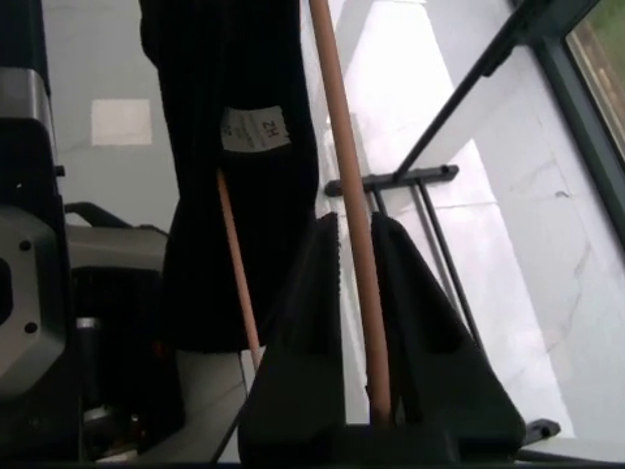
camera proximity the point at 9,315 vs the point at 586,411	the point at 9,315
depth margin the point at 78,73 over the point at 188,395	0.38 meters
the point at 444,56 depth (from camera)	1.39 meters
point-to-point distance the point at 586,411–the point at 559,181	0.66 meters
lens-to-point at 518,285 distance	1.14 meters
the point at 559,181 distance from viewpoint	1.29 meters
